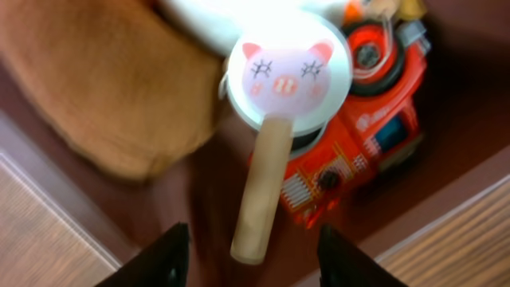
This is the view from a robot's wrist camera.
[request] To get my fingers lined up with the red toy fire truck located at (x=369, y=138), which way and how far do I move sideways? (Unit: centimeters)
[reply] 5.3 centimeters right
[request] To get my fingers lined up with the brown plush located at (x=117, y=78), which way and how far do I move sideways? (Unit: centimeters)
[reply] 5.2 centimeters left
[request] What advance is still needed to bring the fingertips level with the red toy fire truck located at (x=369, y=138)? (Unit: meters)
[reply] 0.036 meters
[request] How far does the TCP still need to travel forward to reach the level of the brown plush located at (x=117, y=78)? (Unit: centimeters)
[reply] 2.8 centimeters
